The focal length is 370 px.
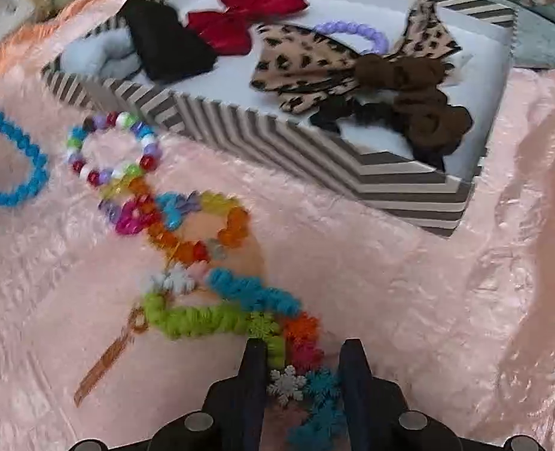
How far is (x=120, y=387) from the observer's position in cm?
11.9

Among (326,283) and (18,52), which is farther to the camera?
(18,52)

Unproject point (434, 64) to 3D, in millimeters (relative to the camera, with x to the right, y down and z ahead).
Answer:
(81, -87, 170)

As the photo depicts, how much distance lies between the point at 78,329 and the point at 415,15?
257mm

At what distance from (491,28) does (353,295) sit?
10.32 inches

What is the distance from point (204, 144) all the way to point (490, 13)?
0.819ft

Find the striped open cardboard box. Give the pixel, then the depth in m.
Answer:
[311,133], 0.143 m

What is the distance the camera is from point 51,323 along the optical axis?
0.138m

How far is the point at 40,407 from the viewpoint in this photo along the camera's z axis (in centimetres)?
11.4

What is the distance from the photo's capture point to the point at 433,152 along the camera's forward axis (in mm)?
160

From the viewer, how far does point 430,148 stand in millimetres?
157

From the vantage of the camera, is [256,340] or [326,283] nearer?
[256,340]

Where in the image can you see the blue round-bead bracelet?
[6,160]

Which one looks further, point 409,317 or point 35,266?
point 35,266

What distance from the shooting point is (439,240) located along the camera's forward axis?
0.145 metres

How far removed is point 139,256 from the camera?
0.157 m

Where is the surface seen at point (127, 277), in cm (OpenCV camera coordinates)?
(-6.6, 2.2, 15.0)

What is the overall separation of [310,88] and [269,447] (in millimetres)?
172

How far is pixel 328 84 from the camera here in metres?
0.192
